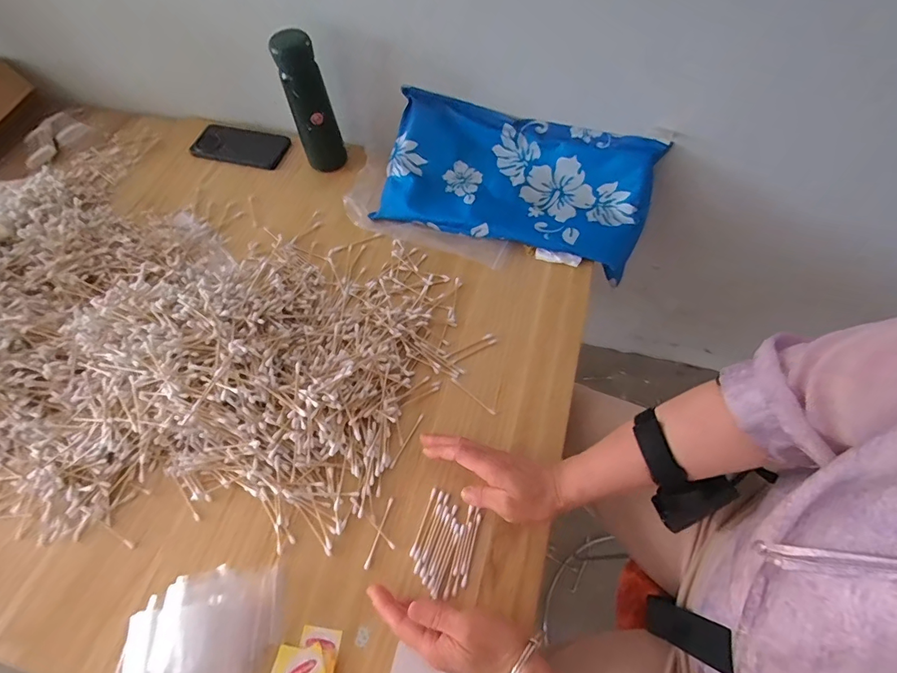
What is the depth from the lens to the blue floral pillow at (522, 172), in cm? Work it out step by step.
Edges: (391, 149), (649, 213)
Real size across the line of sight: about 37.2 cm
Size in pixels = sqrt((649 - 391)^2 + (213 - 149)^2) = 266 px
Focal length: about 440 px
Depth = focal length * real size / size in pixels = 440 * 37.2 / 266 = 61.5 cm
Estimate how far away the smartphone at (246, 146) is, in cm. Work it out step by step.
Edges: (196, 139), (285, 154)
Real size across the line of sight: about 14.5 cm
Size in pixels = sqrt((285 - 196)^2 + (154 - 139)^2) = 90 px
Depth = focal length * real size / size in pixels = 440 * 14.5 / 90 = 70.9 cm
